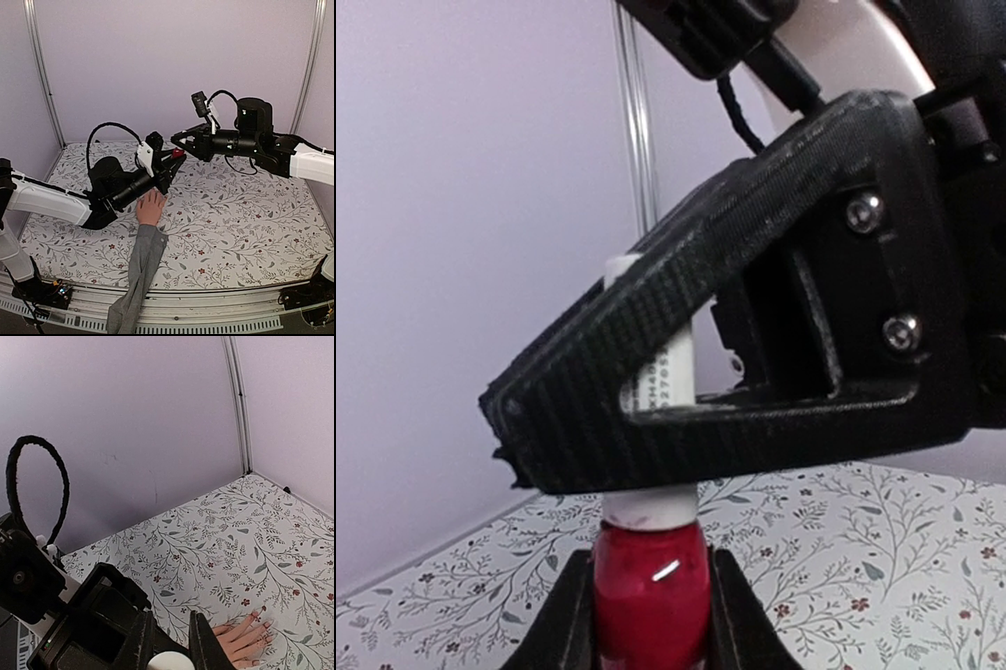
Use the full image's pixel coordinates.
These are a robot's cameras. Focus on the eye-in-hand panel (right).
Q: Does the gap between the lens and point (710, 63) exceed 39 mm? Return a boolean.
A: true
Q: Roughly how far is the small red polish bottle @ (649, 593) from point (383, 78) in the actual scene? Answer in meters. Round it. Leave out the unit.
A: 0.61
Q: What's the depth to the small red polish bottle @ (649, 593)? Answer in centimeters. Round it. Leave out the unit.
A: 7
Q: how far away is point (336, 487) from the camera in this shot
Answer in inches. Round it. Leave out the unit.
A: 17
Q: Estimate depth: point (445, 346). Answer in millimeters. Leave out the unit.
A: 546
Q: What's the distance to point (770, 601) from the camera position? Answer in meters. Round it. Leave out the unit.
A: 0.40
